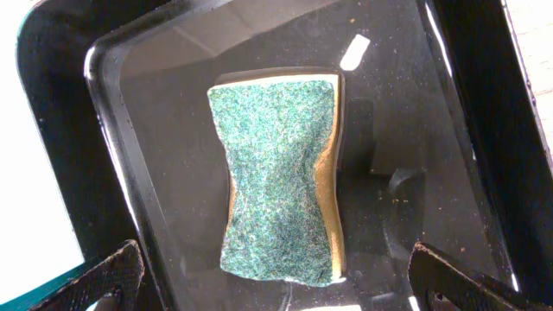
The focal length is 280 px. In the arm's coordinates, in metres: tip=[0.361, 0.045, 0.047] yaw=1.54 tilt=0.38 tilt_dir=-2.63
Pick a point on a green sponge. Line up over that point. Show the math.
Green sponge: pixel (276, 174)
Going straight down, the gripper lands at: (286, 228)
Offset right in the image ≈ -0.005 m
Offset up in the image ≈ 0.024 m
Image right, in the arm's axes = (cos(yaw), sin(yaw)) = (cos(1.54), sin(1.54)) = (0.031, 1.000)
Image up, in the arm's axes = (-sin(yaw), cos(yaw)) = (-1.000, 0.031)
Move = offset right × image right + offset up × image up = -0.005 × (0.031, 1.000) + 0.024 × (-1.000, 0.031) = (-0.024, -0.004) m
New position = tip + move = (0.361, 0.045) + (-0.024, -0.004) = (0.337, 0.041) m
Length of the move = √((-0.024)² + (-0.004)²) = 0.024 m
Lined up to begin with (within 0.02 m)? 0.024 ≥ 0.02, so no
